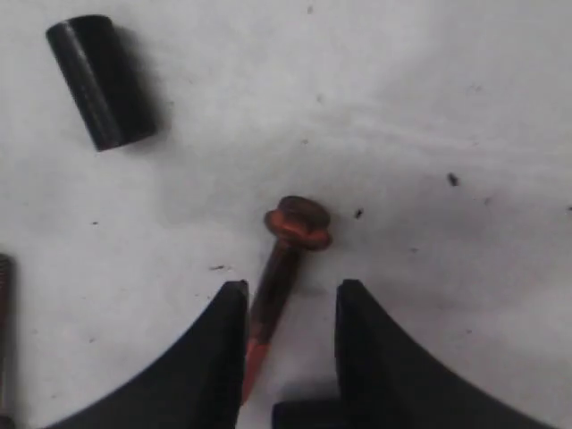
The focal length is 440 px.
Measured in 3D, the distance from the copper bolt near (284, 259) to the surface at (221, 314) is 1.6in.
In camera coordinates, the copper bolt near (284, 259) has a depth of 5.4in.
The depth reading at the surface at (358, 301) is 4.3in.
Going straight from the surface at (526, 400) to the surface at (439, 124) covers 3.7in.
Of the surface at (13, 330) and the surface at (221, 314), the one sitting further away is the surface at (13, 330).
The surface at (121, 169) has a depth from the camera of 5.5in.
